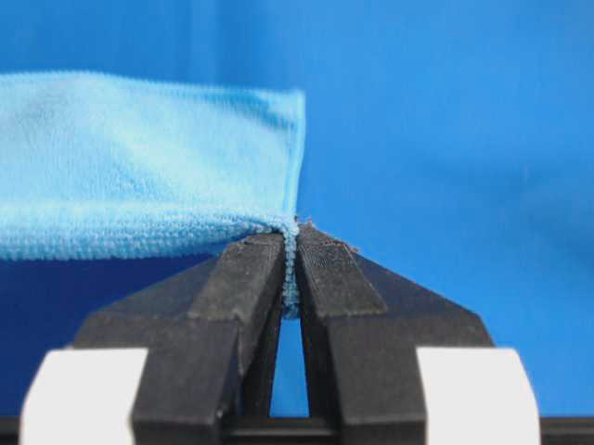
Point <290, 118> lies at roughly 22 cm from the camera.
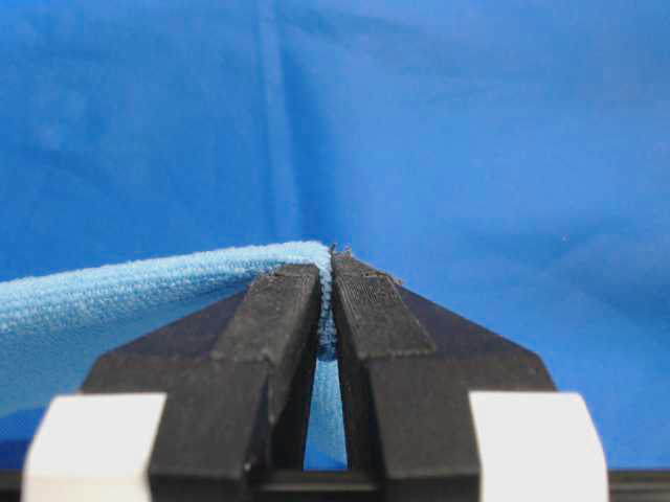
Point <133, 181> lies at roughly 32 cm from the camera.
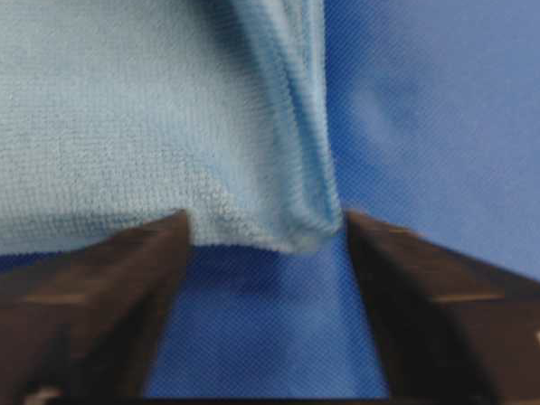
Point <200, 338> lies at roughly 18 cm from the camera.
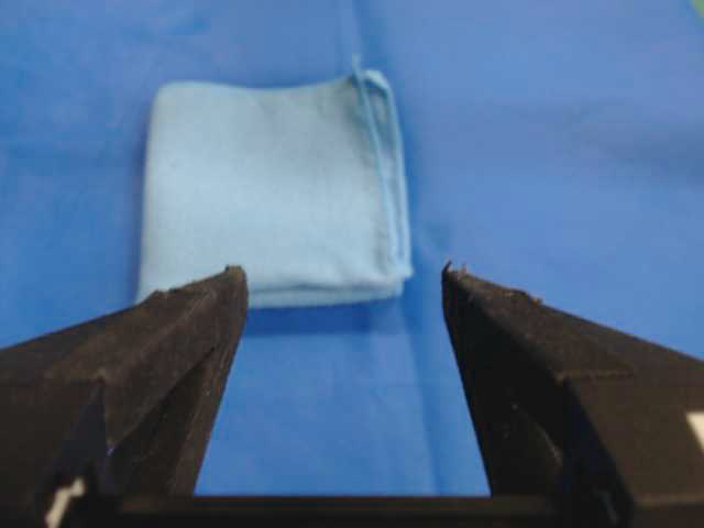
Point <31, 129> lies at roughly 43 cm from the camera.
